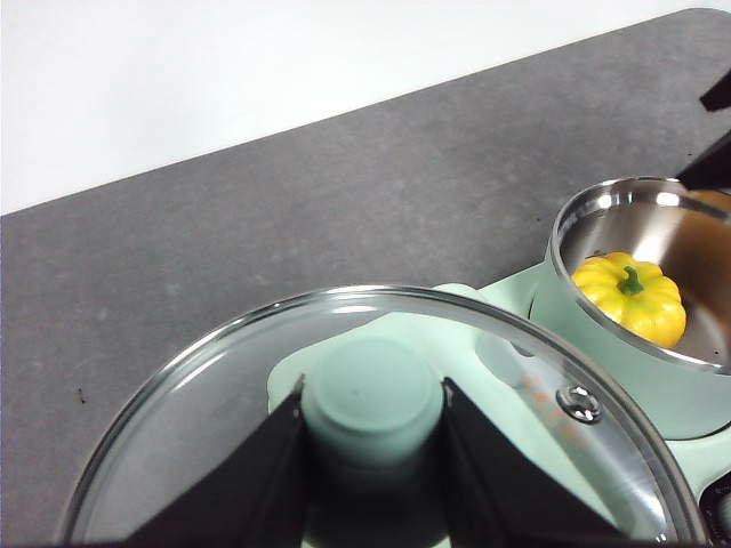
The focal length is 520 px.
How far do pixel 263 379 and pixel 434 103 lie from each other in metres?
0.601

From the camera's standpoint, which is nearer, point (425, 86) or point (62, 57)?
point (62, 57)

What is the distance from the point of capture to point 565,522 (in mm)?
69

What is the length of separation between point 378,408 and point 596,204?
30.1cm

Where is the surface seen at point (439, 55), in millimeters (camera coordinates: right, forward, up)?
(88, 703, 297)

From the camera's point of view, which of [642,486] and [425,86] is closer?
[642,486]

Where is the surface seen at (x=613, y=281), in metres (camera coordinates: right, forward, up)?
(0.165, 0.358, -0.005)

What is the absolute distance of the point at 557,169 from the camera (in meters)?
0.599

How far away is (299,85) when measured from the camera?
63.4cm

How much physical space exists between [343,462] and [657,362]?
24.0cm

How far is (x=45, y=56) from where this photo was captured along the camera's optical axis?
487 millimetres

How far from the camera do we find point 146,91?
21.85 inches

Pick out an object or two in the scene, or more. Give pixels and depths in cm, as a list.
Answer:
- lid (377, 445): 9.9 cm
- tabletop (284, 228): 54.8 cm

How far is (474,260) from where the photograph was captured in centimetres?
51.0

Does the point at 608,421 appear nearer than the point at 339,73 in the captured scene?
Yes

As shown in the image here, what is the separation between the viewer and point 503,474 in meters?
0.080

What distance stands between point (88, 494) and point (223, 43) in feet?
1.725

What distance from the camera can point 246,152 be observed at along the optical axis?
2.096ft
